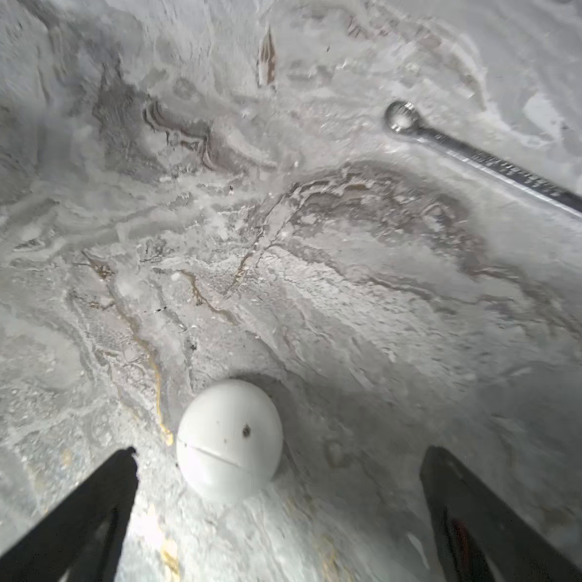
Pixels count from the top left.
my fingertips and the round white charging case seen at (x=229, y=446), less than 3.2 cm apart?
no
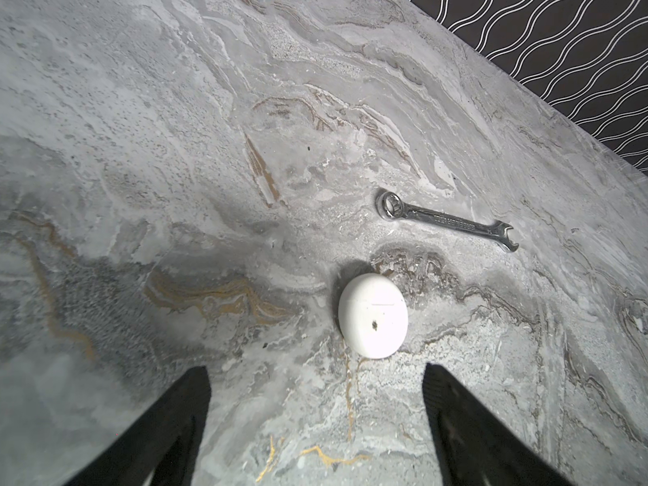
my fingertips and the white case seen at (x=373, y=315), less than 10 cm apart?
yes
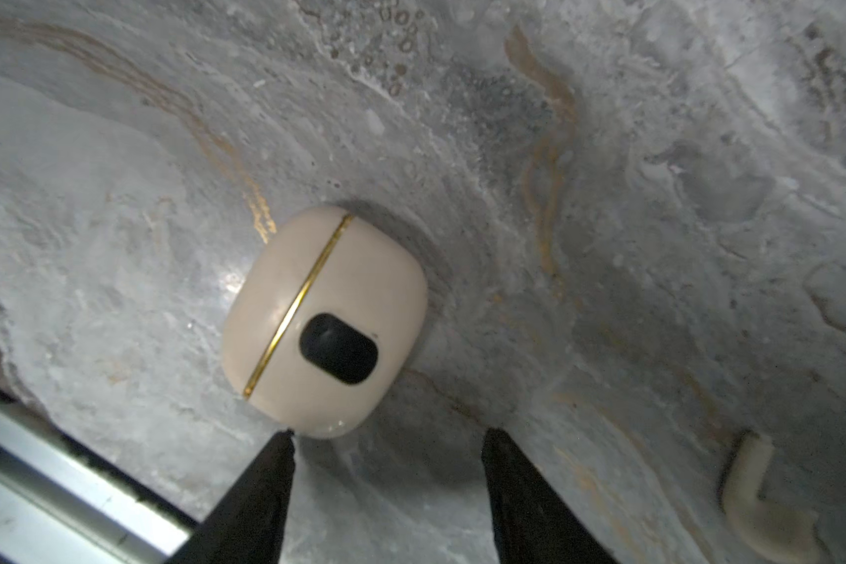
my fingertips and the cream earbud seen at (x=759, y=508), less than 20 cm apart?
yes
